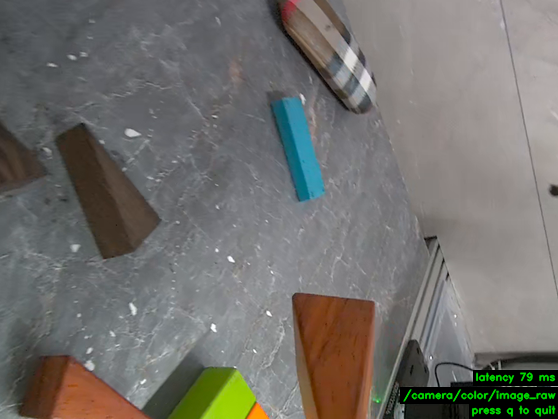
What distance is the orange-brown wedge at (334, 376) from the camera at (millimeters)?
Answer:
89
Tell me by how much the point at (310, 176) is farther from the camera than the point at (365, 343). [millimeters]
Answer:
299
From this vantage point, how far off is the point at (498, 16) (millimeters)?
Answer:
516
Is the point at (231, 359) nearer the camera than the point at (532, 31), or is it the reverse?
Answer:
point at (231, 359)
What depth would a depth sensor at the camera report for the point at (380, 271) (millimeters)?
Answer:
511
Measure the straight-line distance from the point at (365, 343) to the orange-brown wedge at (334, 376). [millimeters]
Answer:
13
